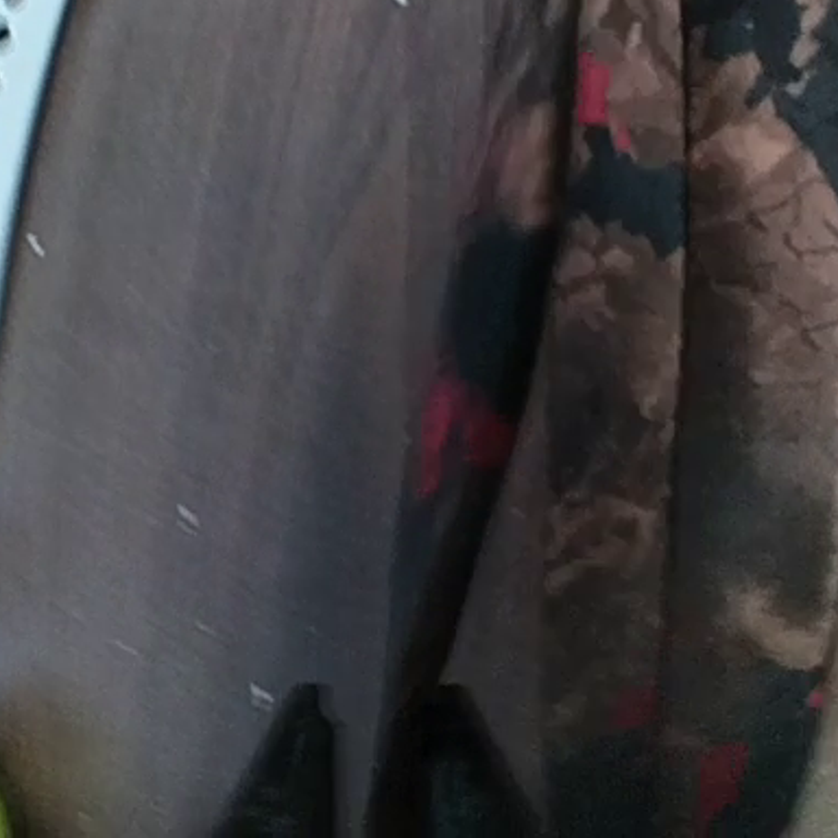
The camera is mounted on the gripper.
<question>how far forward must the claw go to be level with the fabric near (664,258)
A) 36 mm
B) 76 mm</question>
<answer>A</answer>
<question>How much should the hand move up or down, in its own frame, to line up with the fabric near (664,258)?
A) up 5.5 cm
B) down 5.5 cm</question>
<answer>A</answer>
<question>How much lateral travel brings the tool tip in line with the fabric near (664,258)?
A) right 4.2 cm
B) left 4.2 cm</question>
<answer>A</answer>
